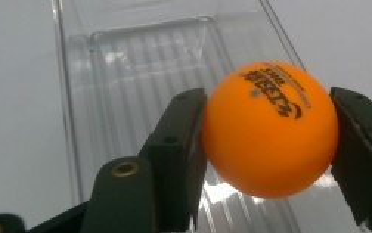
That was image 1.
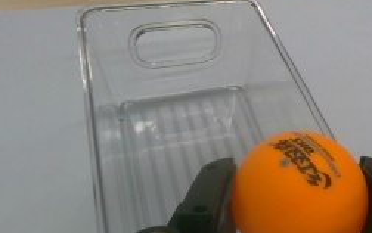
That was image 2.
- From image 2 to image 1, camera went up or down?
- down
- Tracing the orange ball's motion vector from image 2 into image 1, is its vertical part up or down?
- up
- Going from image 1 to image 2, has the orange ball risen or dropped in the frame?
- dropped
